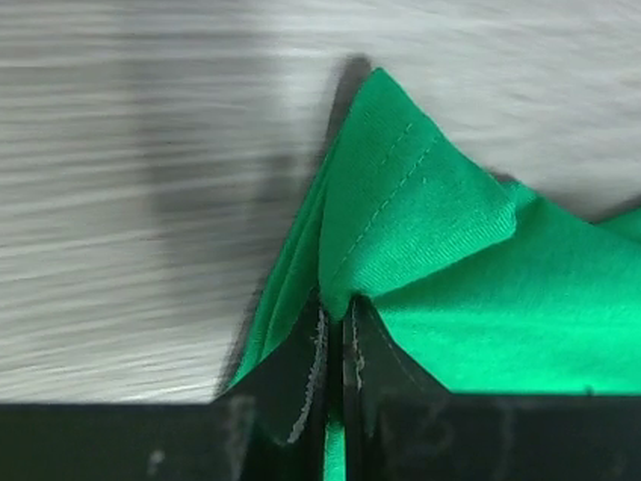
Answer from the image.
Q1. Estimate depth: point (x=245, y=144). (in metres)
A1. 0.128m

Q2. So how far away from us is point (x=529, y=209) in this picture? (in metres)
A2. 0.159m

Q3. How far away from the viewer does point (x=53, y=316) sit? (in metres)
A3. 0.133m

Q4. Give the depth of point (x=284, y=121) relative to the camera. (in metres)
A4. 0.128m

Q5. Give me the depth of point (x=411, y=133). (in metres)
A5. 0.130m

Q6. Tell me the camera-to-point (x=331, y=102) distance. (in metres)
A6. 0.129m

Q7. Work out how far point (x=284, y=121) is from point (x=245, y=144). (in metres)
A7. 0.010m

